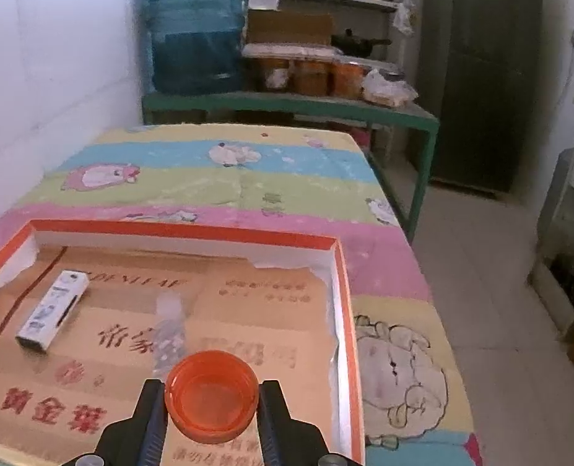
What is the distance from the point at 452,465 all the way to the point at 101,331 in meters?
0.254

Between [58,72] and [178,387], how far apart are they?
627 millimetres

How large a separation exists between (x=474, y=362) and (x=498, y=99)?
1.477 metres

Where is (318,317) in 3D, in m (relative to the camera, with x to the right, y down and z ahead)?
(0.024, 0.062, 0.281)

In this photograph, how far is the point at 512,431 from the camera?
75.2 centimetres

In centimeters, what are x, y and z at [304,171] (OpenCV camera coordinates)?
(2.7, -8.8, 54.3)

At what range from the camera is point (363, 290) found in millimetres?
324

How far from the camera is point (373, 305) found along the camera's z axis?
308 mm

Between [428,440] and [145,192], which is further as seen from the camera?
[145,192]

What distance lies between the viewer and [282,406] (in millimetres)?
99

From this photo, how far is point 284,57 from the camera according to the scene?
0.973m

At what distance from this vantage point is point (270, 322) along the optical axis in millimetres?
272

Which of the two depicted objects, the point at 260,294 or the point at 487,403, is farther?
the point at 487,403

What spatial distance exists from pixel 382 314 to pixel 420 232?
4.350ft

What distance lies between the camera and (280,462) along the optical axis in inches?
3.03

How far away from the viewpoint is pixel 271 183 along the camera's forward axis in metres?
0.496

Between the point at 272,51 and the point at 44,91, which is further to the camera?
the point at 272,51

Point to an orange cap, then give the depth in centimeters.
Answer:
[211, 396], 11.1 centimeters
